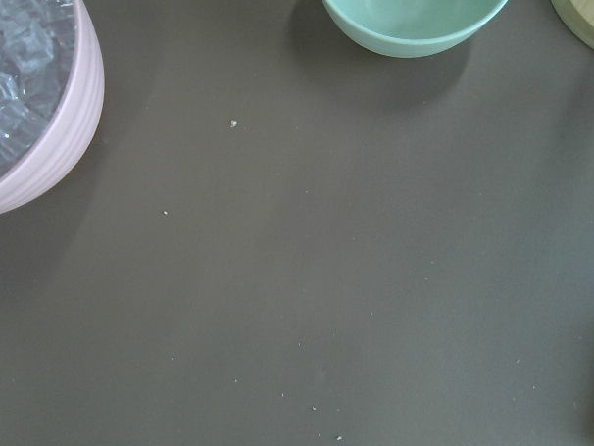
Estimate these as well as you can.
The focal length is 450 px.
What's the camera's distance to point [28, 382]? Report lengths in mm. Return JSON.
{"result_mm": 317}

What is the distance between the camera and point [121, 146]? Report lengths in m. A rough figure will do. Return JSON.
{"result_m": 0.34}

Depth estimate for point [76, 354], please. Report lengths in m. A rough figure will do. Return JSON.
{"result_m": 0.32}

